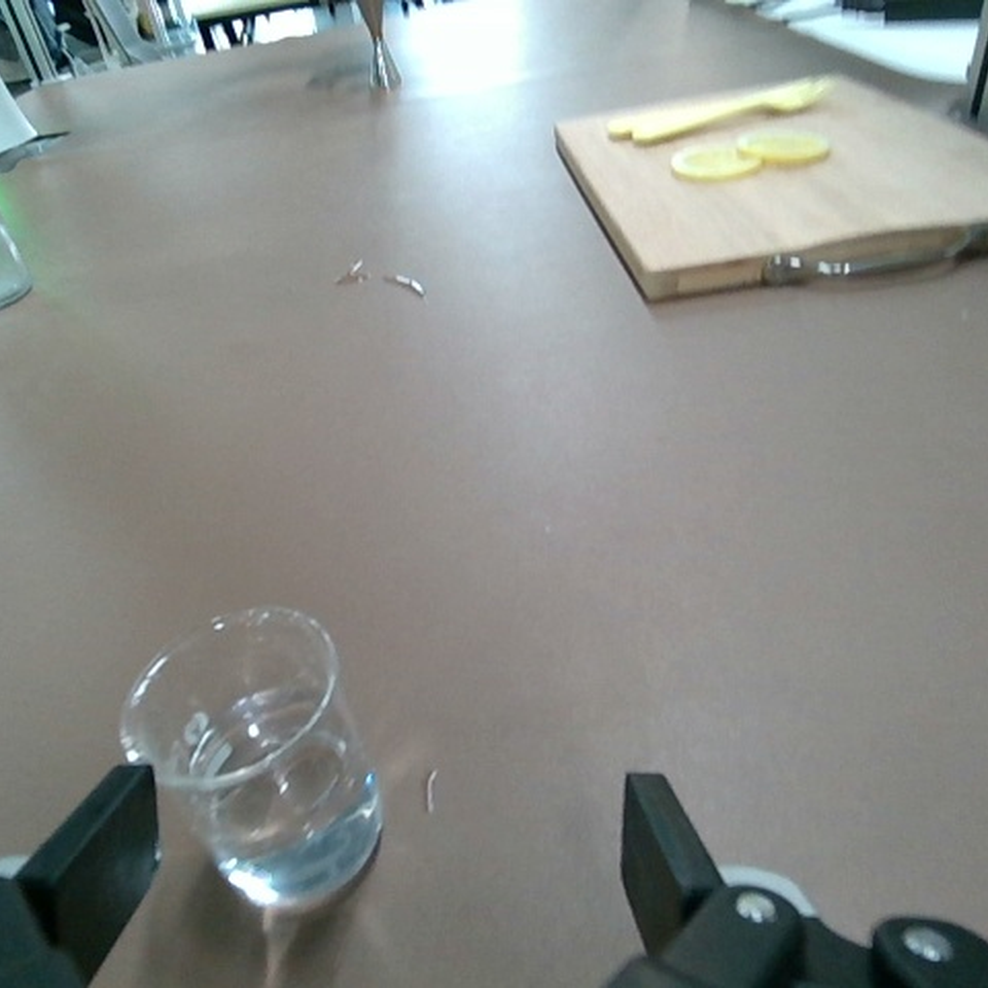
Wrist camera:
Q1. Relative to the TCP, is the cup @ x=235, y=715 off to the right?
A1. no

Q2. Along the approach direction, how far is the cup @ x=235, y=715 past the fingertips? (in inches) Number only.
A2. 2.1

